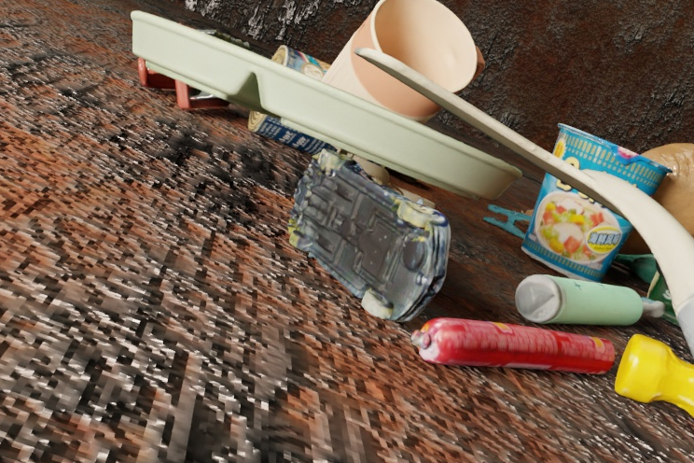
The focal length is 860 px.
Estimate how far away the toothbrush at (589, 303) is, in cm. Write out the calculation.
Edge pixels: (514, 300), (663, 304)
Actual size parallel to the image plane ≈ 9.5 cm
Size in the image = √((663 - 514)² + (304 - 300)²) = 149 px
Distance from the camera = focal length · actual size / size in the image = 860 · 9.5 / 149 = 54.8 cm
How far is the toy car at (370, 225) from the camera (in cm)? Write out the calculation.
Edge pixels: (293, 194), (442, 284)
Actual size parallel to the image plane ≈ 7.6 cm
Size in the image = √((442 - 293)² + (284 - 194)²) = 174 px
Distance from the camera = focal length · actual size / size in the image = 860 · 7.6 / 174 = 37.6 cm
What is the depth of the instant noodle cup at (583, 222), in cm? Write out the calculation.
Edge pixels: (615, 144), (560, 273)
Actual size parallel to the image plane ≈ 11.4 cm
Size in the image = √((615 - 560)² + (273 - 144)²) = 140 px
Distance from the camera = focal length · actual size / size in the image = 860 · 11.4 / 140 = 70.0 cm
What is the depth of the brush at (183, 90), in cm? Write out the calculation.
Edge pixels: (140, 83), (249, 43)
Actual size parallel to the image plane ≈ 9.5 cm
Size in the image = √((249 - 140)² + (83 - 43)²) = 116 px
Distance from the camera = focal length · actual size / size in the image = 860 · 9.5 / 116 = 70.4 cm
